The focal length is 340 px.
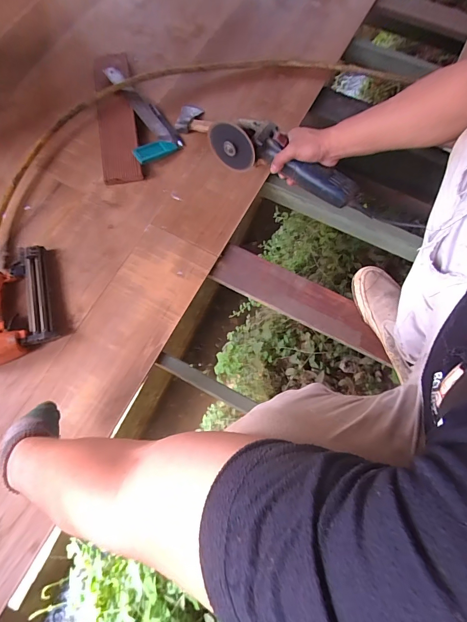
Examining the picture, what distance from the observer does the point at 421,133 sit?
1.578 feet

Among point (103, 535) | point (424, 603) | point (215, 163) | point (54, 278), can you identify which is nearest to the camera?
point (424, 603)

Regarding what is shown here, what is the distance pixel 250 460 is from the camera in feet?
0.64

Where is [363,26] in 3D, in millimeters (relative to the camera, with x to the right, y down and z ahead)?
(356, -779, 930)

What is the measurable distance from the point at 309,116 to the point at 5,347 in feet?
2.82

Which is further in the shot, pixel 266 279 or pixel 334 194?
pixel 266 279

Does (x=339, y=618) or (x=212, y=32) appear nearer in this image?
(x=339, y=618)

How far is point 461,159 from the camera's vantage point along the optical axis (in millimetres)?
382

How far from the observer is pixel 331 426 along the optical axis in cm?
27.9

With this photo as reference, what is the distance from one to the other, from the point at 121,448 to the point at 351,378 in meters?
1.49

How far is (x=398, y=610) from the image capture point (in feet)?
0.36

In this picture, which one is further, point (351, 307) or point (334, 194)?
point (351, 307)

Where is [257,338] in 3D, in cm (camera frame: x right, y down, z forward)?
(13.7, 16.0, 195.4)

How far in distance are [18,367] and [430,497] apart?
723 millimetres

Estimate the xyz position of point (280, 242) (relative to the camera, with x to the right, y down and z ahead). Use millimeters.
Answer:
(318, -459, 2287)

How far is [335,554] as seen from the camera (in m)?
0.14

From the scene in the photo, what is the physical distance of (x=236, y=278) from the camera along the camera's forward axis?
28.63 inches

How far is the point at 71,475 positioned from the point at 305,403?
20.2 centimetres

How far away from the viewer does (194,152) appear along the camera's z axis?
797mm

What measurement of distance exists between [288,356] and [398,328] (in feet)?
4.06

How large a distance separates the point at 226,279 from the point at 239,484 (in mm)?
566

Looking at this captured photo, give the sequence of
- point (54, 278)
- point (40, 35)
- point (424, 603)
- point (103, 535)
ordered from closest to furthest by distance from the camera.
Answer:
point (424, 603), point (103, 535), point (54, 278), point (40, 35)

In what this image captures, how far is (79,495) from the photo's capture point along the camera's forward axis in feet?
0.83
